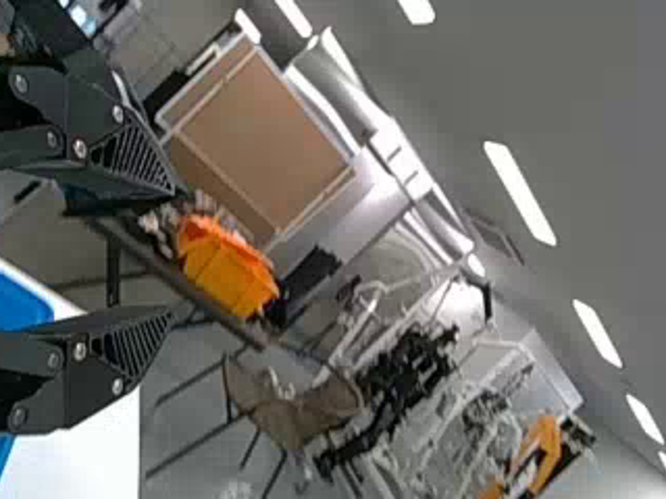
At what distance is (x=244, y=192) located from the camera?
144.20 inches

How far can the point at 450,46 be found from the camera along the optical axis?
324.4cm

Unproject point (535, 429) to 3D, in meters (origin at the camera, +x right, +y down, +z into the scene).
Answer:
(2.431, 2.168, 5.484)

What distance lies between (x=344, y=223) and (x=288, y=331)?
1.502m

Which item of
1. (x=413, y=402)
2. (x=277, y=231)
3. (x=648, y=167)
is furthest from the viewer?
(x=277, y=231)

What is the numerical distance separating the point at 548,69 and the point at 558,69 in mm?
75

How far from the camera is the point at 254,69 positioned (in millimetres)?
3331

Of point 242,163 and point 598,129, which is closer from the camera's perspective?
point 598,129

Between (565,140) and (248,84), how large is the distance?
226.4 cm

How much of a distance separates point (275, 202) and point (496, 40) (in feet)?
6.594

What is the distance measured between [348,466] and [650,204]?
8.968ft

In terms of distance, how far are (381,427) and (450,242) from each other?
3.114 m

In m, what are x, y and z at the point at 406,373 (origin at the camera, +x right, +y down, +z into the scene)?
(0.489, 0.829, 3.039)

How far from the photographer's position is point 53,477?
0.443 meters

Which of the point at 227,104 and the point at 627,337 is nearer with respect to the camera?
the point at 227,104

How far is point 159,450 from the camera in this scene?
75.77 inches

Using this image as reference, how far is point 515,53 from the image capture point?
2.801 m

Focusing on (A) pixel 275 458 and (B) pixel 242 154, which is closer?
(A) pixel 275 458

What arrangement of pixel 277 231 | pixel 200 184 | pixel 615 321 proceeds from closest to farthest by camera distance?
pixel 200 184, pixel 277 231, pixel 615 321

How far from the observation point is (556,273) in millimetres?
4672

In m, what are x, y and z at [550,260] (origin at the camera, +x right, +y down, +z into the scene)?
(2.168, 0.115, 4.573)

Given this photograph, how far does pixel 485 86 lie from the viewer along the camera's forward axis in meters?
3.280

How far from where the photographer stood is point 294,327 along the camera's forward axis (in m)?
5.240
